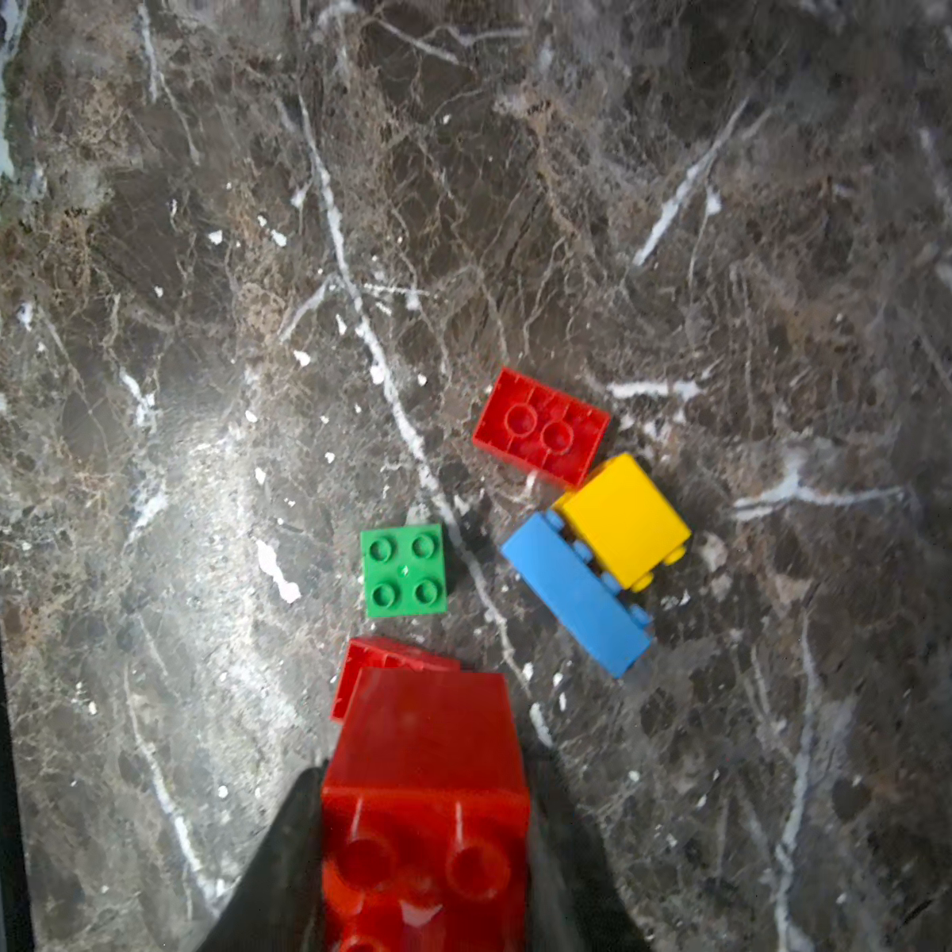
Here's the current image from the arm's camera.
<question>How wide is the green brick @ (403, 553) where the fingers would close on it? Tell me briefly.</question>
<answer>Looks like 3.1 cm.</answer>
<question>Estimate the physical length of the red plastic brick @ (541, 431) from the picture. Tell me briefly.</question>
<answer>Around 4.8 cm, longest side.</answer>
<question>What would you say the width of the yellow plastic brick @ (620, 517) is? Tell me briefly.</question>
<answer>That'd be about 3.3 cm.</answer>
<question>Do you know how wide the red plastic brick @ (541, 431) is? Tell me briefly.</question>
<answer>About 3.2 cm.</answer>
